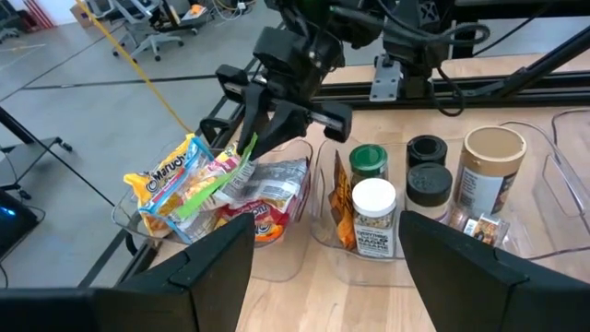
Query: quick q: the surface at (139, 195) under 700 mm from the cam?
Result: Yep.
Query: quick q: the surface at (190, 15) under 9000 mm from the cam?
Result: Yep.
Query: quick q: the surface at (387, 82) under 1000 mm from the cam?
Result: Yep.
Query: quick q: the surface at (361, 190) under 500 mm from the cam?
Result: Yep.
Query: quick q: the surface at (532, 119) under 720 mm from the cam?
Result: Yep.
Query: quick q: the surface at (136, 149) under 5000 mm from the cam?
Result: Yep.
